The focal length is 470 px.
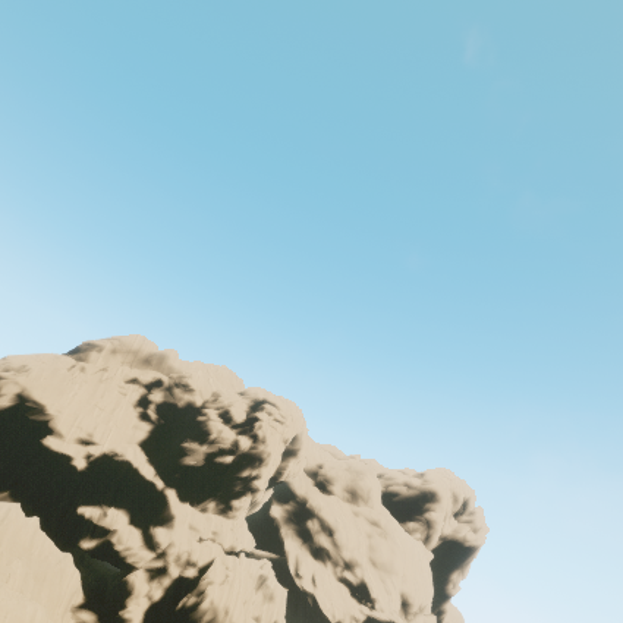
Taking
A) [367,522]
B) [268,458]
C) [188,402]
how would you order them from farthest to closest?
[367,522] → [188,402] → [268,458]

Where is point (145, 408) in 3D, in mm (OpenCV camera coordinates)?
(-21813, 13169, 59563)

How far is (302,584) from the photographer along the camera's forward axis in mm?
59798

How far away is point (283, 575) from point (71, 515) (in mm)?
31414

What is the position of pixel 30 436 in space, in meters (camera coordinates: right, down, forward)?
(-30.84, 14.00, 48.84)

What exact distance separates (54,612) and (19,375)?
25736 millimetres

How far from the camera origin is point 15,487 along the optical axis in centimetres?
4637

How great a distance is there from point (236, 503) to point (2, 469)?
25.5 m

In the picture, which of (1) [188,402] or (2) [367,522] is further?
(2) [367,522]

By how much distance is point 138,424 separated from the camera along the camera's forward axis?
5734 cm

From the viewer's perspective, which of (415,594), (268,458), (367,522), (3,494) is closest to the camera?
(3,494)

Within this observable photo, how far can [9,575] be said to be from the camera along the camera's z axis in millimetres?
31877

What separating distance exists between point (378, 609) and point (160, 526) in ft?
106

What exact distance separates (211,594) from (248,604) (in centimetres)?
680

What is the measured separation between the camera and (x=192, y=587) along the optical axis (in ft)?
148

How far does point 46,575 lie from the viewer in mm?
37029

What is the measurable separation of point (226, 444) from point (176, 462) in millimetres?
6178

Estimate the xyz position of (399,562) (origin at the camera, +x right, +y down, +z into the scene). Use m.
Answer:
(13.02, 38.13, 68.40)

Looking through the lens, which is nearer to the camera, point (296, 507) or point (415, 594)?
point (415, 594)

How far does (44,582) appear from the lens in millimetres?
36803

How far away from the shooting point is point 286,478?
63577 millimetres

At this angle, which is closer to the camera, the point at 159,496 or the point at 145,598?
the point at 145,598

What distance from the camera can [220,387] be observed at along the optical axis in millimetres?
67100
